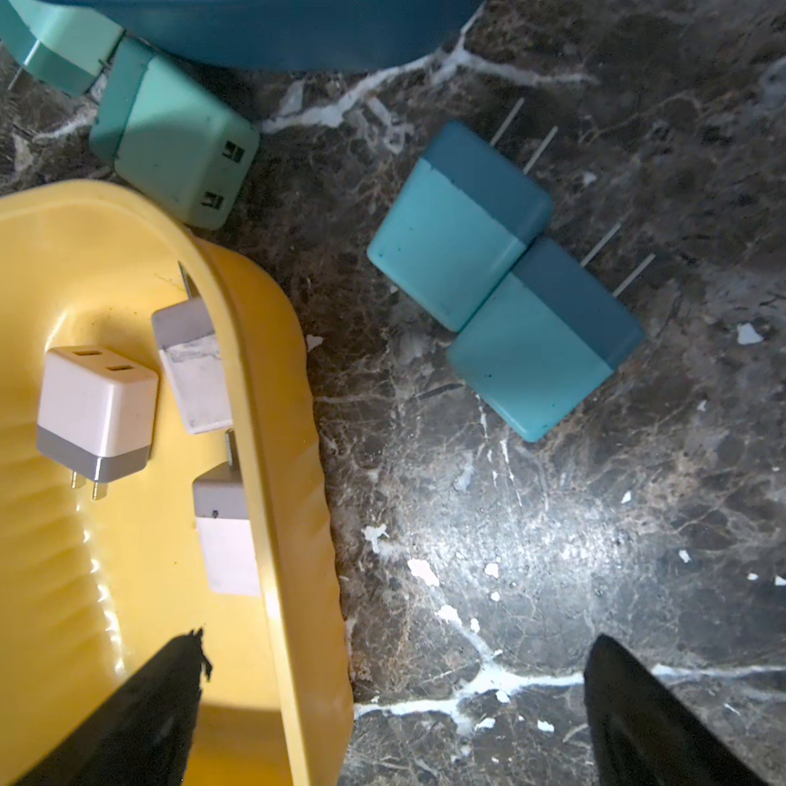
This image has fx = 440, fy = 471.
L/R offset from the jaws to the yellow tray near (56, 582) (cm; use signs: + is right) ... -16.8
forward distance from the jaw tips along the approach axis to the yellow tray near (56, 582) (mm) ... 95
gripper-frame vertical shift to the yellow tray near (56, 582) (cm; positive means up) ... -8.7
